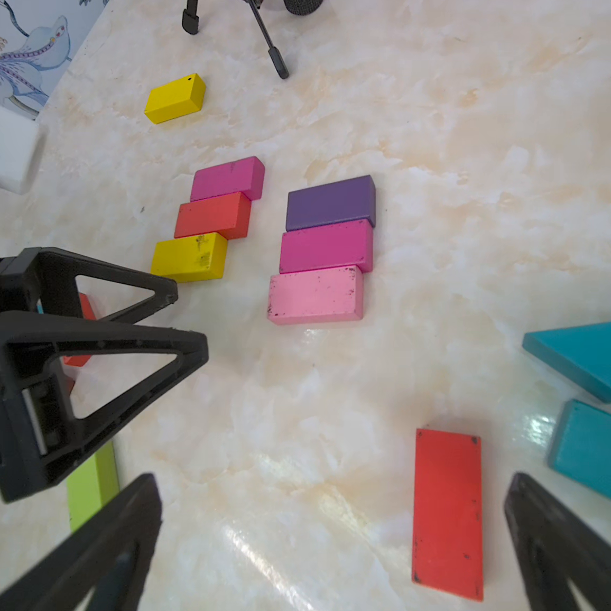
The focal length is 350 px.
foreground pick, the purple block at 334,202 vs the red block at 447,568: red block
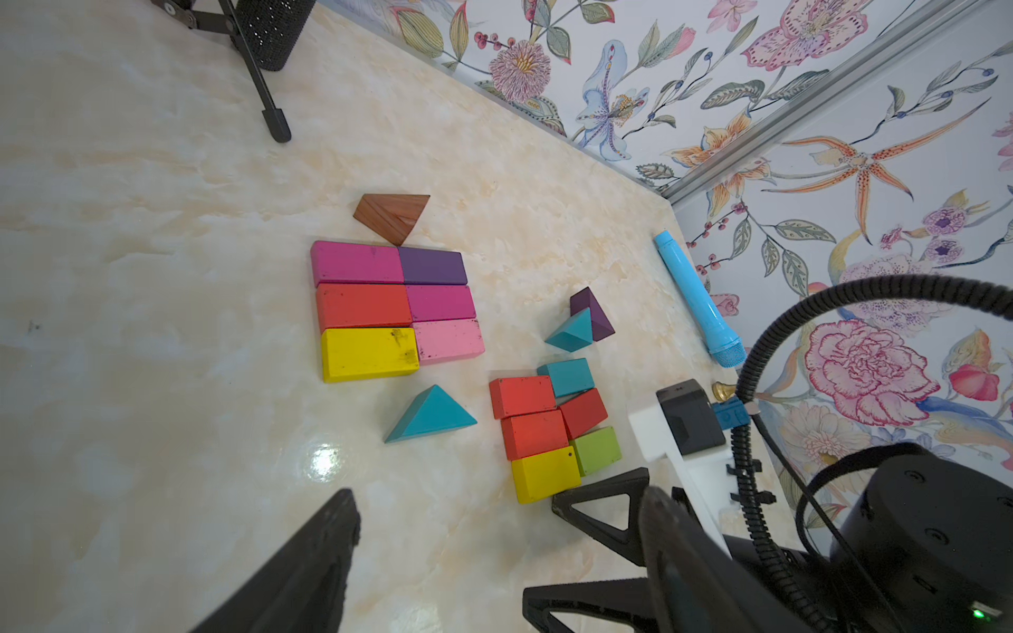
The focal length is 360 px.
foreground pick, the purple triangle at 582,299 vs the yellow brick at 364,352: yellow brick
